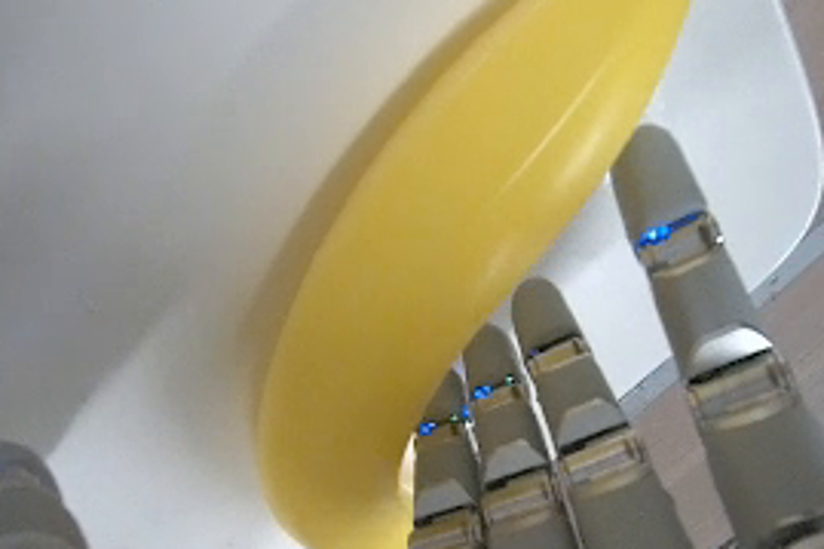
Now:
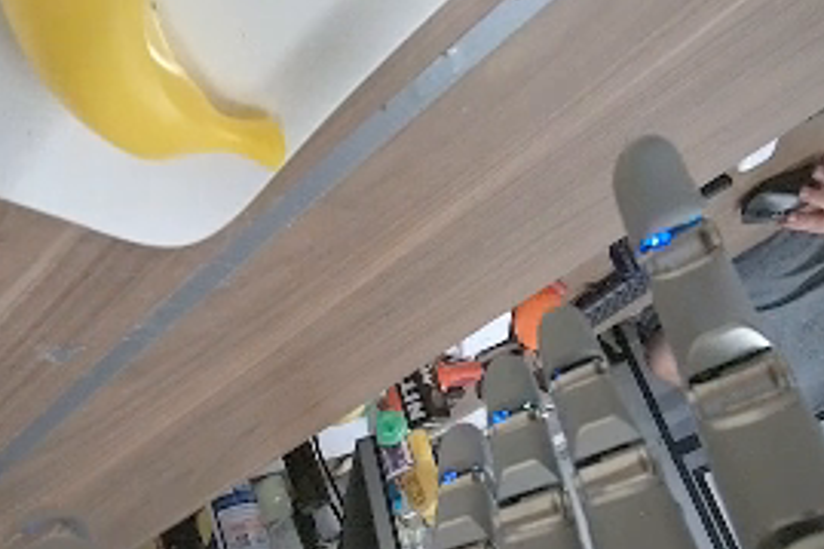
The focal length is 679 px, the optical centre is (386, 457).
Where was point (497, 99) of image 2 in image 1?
[682, 412]
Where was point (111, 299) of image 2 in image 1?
out of view
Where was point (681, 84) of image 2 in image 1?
out of view
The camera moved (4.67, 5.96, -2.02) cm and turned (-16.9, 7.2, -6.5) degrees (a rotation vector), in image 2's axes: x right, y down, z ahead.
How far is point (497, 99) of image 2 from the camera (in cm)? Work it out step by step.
In image 1: (682, 412)
Lens distortion: small, but non-square pixels can throw off triangulation
Depth ~ 31.8 cm
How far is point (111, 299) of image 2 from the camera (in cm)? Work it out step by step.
In image 1: out of view, so can't triangulate
Depth ~ 34.0 cm
